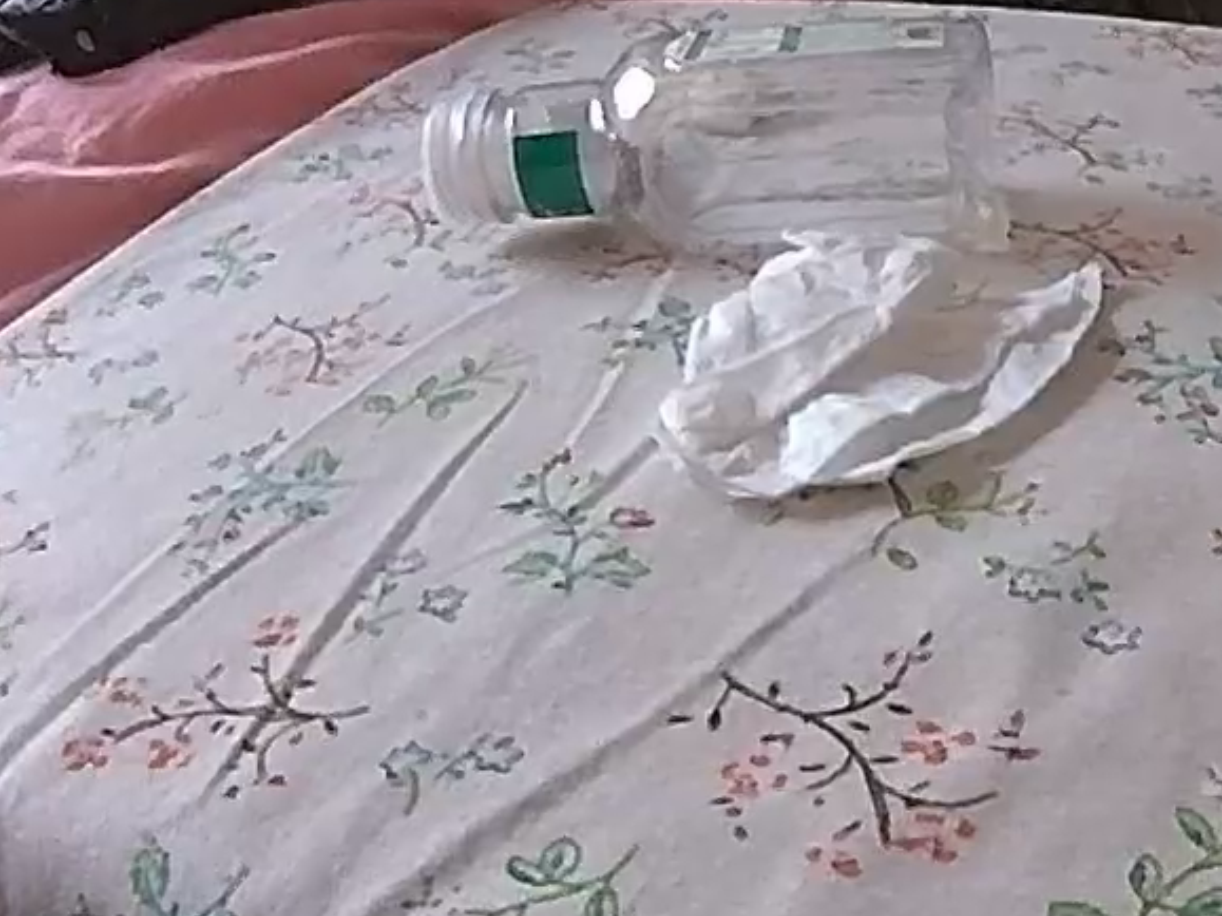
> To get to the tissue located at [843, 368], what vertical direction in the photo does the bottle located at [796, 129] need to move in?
down
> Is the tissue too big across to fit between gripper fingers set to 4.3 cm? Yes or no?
yes
